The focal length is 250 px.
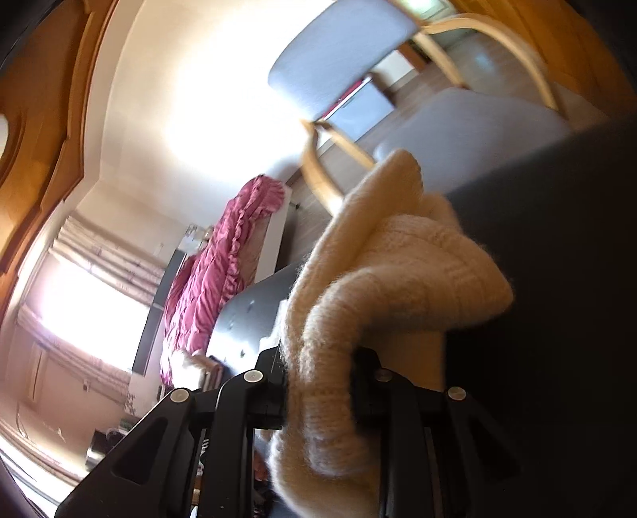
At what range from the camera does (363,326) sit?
0.08m

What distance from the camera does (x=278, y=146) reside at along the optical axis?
2270mm

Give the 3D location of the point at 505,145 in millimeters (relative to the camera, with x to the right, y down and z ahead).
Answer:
(318, -201, 278)

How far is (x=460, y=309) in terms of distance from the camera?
0.09m

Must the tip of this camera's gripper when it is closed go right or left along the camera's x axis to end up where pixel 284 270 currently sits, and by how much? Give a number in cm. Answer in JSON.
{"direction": "left", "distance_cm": 6.7}

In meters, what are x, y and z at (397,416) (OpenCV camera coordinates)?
(0.024, 0.043, 0.058)

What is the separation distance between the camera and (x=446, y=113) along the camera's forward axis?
426 mm

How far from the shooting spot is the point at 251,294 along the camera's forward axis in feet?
2.11

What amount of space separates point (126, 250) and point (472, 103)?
12.139 feet

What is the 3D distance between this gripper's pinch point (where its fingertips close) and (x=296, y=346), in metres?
0.04

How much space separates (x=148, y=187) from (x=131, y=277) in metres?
1.27

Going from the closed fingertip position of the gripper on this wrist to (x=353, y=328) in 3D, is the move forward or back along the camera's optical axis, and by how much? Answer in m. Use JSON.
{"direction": "back", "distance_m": 0.049}

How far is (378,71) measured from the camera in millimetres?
1518

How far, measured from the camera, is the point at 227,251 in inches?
54.59

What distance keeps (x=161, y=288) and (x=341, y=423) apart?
3.31 m

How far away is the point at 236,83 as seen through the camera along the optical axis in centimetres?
169.5

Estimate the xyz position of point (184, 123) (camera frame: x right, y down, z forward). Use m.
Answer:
(-1.394, -1.528, 2.032)

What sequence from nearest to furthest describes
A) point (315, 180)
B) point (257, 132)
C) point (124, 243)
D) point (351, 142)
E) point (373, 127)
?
point (315, 180) < point (351, 142) < point (373, 127) < point (257, 132) < point (124, 243)

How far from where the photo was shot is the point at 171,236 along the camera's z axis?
3.19 meters

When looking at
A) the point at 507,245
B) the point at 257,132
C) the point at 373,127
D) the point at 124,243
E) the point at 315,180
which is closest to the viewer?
the point at 507,245

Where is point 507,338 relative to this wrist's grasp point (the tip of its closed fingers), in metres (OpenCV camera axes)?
(0.155, 0.022, 0.016)

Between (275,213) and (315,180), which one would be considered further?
(275,213)

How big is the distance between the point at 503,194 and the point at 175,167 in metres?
3.23

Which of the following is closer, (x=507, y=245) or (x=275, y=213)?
(x=507, y=245)

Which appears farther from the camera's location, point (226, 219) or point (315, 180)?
point (226, 219)

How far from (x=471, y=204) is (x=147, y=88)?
2.98 metres

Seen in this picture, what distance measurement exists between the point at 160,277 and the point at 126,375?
1398 mm
